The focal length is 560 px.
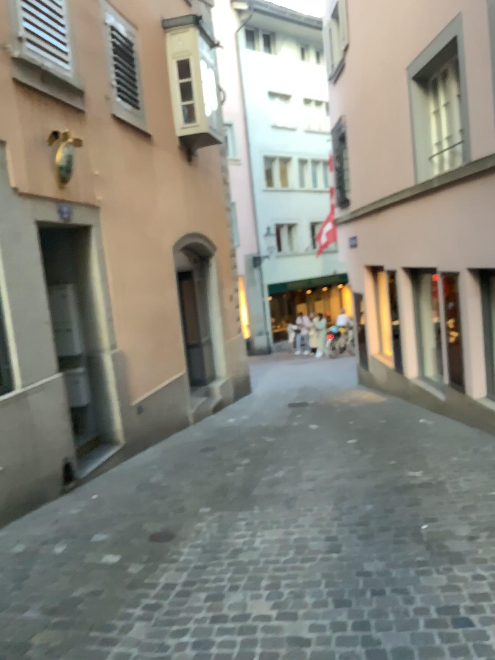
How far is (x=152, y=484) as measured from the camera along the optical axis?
4.93m

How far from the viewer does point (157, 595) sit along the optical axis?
290cm

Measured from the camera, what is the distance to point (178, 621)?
2.63 meters

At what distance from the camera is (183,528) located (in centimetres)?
383

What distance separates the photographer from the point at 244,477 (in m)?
4.98

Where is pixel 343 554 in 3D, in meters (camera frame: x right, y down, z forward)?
(0.55, 1.31, 3.16)

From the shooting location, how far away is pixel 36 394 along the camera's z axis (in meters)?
4.65

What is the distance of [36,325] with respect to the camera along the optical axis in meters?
4.75

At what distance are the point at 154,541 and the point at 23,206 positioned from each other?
9.53 ft

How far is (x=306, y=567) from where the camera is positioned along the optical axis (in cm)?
304

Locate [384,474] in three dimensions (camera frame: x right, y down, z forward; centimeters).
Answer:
(115, 126, 464)

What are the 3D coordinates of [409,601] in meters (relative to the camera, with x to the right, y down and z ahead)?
(0.76, 1.29, 2.58)

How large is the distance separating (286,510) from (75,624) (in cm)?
173

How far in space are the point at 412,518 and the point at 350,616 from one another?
1269 mm

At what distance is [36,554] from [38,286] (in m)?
2.24

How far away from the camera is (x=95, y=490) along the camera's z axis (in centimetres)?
487
